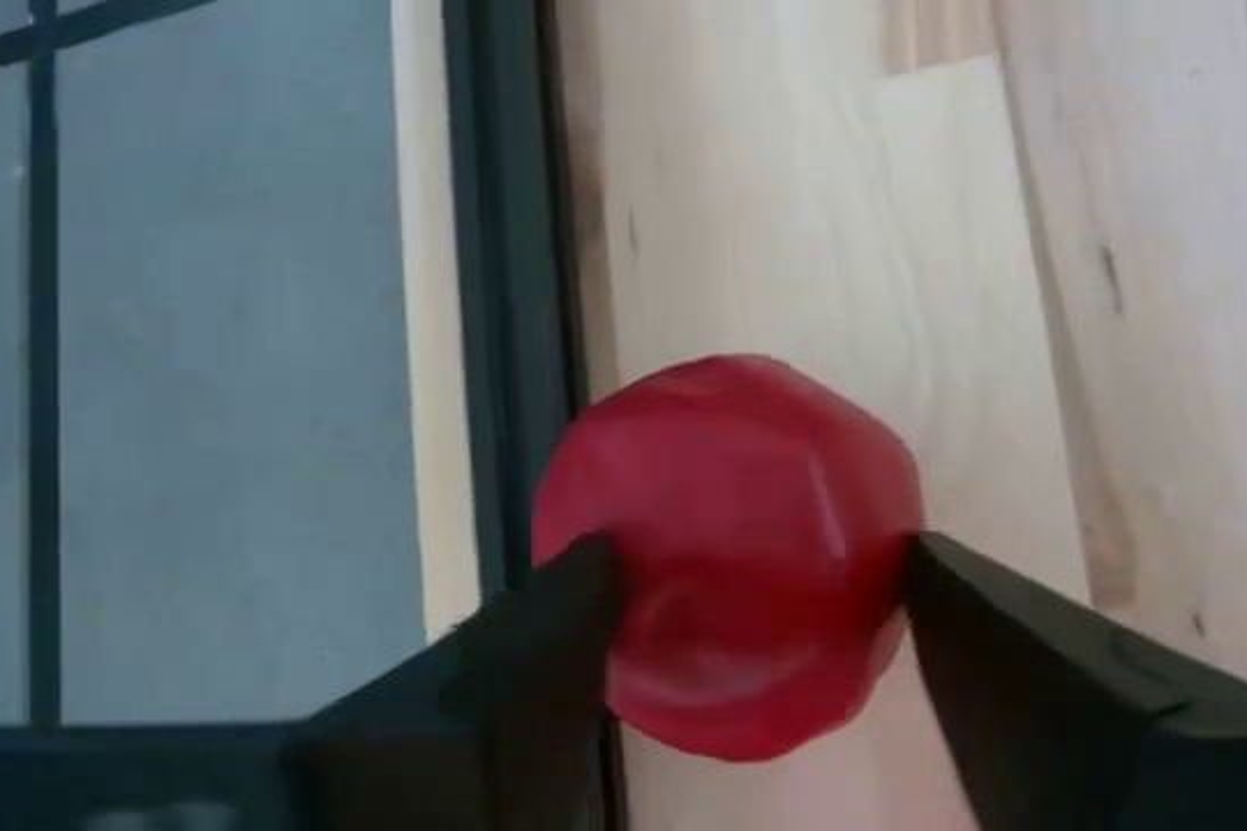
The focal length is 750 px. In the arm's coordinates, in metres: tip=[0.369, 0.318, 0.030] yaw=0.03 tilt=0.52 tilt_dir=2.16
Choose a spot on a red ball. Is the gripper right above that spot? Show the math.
Red ball: at (726, 555)
Going straight down, the gripper lands at: (771, 552)
Offset right in the image ≈ -0.002 m
Offset up in the image ≈ 0.001 m
Image right, in the arm's axes = (cos(yaw), sin(yaw)) = (cos(0.03), sin(0.03)) = (1.000, 0.030)
Image up, in the arm's axes = (-sin(yaw), cos(yaw)) = (-0.030, 1.000)
Move = offset right × image right + offset up × image up = -0.002 × (1.000, 0.030) + 0.001 × (-0.030, 1.000) = (-0.002, 0.001) m
Target = tip + move = (0.369, 0.318) + (-0.002, 0.001) = (0.367, 0.319) m
Distance to move = √((-0.002)² + 0.001²) = 0.002 m
Lined up (within 0.02 m)? 0.002 < 0.02, so yes
